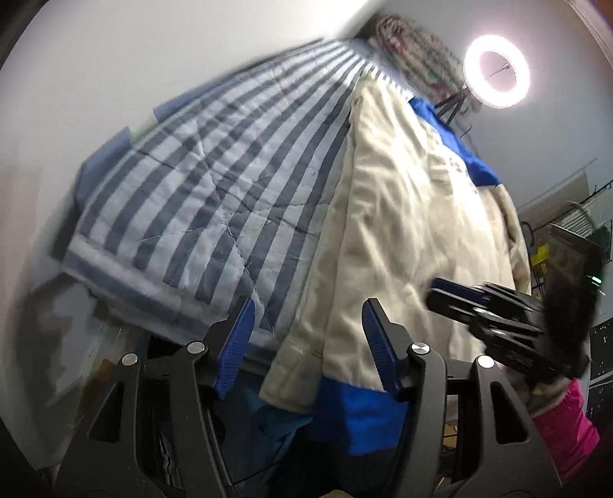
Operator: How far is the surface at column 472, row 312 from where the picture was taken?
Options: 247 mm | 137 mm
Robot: 137 mm
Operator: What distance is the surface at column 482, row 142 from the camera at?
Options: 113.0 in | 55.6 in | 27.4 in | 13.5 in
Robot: 55.6 in
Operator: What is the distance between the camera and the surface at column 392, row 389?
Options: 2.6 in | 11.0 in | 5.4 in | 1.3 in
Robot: 2.6 in
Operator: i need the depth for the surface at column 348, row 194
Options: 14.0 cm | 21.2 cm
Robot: 21.2 cm
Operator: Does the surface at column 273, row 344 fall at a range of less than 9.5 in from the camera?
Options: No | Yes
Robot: Yes
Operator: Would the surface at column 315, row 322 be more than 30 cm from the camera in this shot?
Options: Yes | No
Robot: No
